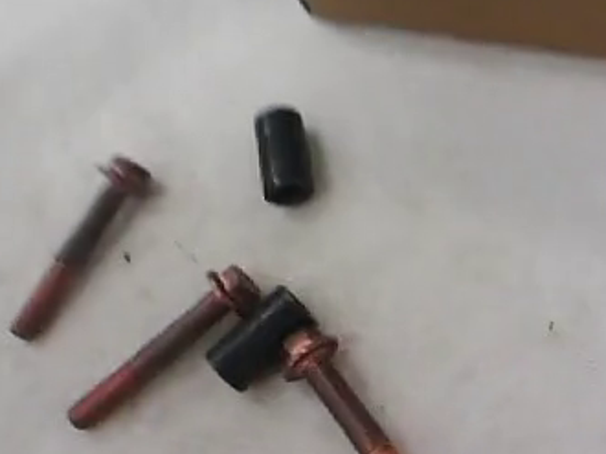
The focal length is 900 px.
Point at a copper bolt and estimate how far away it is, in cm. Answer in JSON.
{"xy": [234, 293], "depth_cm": 30.0}
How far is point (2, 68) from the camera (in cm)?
38.1
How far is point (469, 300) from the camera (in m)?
0.294
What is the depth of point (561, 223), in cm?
29.7
